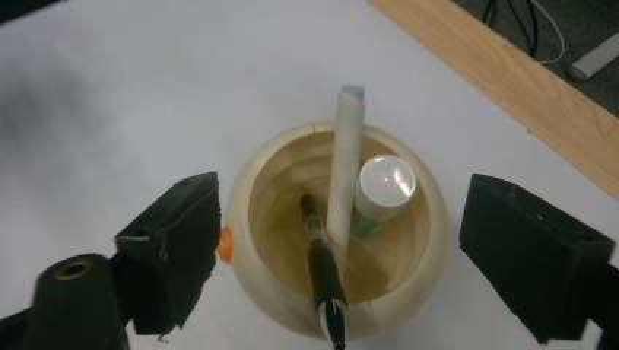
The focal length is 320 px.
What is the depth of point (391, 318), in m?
0.12
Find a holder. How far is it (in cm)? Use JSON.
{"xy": [408, 288], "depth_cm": 12.4}
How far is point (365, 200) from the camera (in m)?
0.14
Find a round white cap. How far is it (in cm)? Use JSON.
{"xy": [384, 181], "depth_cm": 14.1}
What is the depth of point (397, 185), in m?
0.14
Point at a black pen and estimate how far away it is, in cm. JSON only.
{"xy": [321, 269], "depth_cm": 12.5}
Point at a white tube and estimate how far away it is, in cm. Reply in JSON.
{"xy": [346, 168], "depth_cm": 14.6}
